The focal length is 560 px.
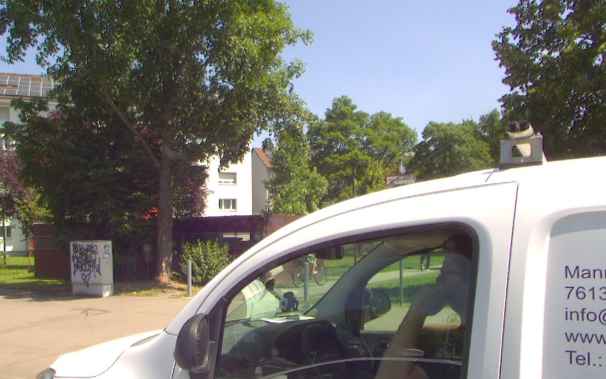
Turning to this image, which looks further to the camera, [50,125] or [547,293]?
[50,125]

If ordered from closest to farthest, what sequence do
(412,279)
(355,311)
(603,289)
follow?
1. (603,289)
2. (412,279)
3. (355,311)

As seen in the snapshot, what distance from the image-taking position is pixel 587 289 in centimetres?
155

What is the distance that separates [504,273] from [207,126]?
48.4 ft

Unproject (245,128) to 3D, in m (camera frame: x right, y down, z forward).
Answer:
(-1.73, -1.71, 16.46)

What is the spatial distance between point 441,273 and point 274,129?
17.6 m

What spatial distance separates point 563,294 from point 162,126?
49.6 ft

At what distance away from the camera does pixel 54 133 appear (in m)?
16.2

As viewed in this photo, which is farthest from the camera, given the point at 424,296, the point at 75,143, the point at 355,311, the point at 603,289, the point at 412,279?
the point at 75,143

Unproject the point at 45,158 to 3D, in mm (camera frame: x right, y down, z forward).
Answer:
(-7201, -870, 14876)

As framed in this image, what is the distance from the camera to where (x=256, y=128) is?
17447 mm

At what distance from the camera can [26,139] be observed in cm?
1552

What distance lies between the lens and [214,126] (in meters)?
15.8

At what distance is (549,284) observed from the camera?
5.18 feet

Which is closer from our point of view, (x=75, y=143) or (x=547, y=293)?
(x=547, y=293)

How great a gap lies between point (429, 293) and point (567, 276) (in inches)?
17.0

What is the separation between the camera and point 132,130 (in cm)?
1552

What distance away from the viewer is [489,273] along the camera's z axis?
1612 mm

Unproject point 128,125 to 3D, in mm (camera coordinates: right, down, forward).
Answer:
(-4918, -1742, 15323)

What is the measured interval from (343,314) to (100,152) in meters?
13.6

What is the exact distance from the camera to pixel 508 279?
160cm

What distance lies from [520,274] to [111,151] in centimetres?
1609
